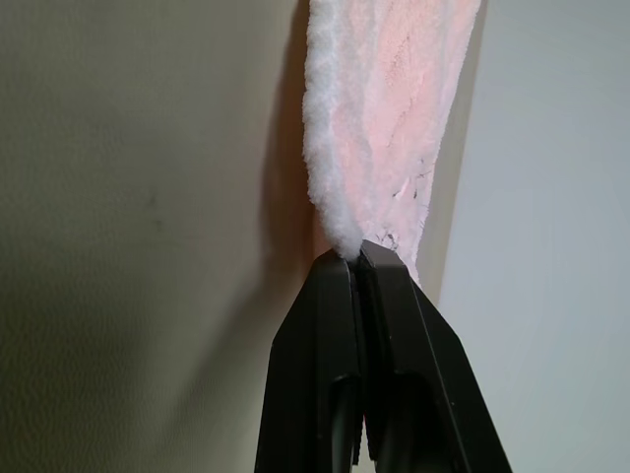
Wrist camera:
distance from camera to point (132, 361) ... 6.6 cm
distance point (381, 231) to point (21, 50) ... 9.1 cm
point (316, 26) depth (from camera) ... 8.0 cm
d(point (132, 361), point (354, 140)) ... 6.4 cm
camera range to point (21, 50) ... 5.1 cm
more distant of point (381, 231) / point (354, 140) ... point (381, 231)
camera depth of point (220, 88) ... 7.4 cm
